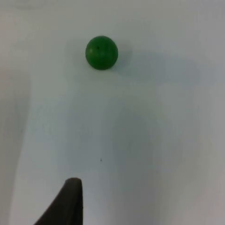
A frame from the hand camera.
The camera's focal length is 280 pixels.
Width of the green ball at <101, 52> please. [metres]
0.043 m.
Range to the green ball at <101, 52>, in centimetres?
36.9 cm.
